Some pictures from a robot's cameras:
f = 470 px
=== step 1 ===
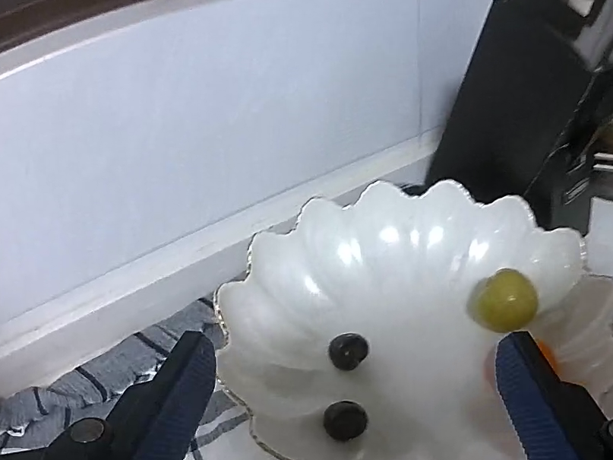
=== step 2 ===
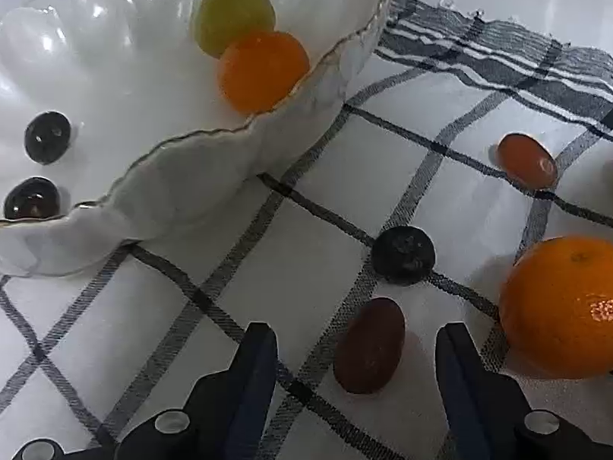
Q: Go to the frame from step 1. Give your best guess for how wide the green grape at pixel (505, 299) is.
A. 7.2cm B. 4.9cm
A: B.
